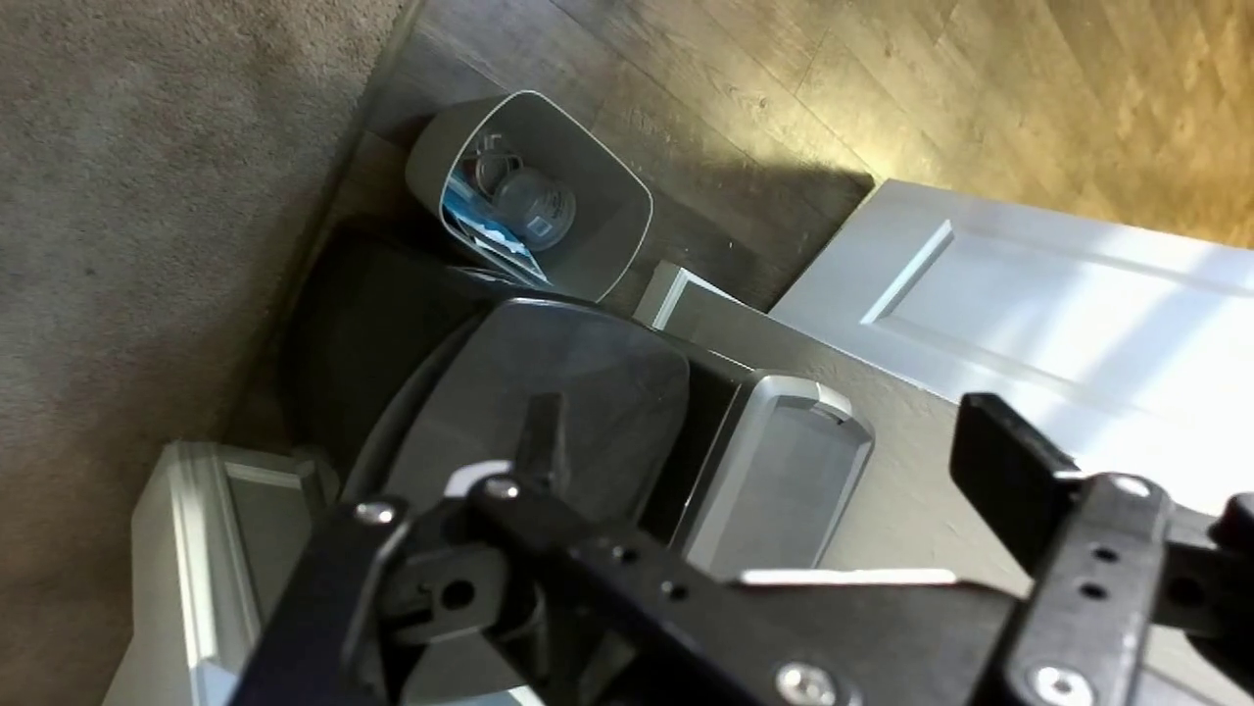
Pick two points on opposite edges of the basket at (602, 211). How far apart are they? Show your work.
Actual span ≈ 33.8 cm
Opposite edges: (438, 113), (622, 275)
Span in pixels = √((622 - 438)² + (275 - 113)²) = 245 px
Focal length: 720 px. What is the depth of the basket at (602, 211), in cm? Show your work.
Distance = focal length × actual span / span in pixels = 720 × 33.8 / 245 = 99.3 cm
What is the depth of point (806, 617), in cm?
9.0
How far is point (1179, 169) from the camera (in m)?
2.46
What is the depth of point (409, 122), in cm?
103.6
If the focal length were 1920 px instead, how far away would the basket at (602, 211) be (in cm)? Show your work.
Distance = focal length × actual span / span in pixels = 1920 × 33.8 / 245 = 264.9 cm
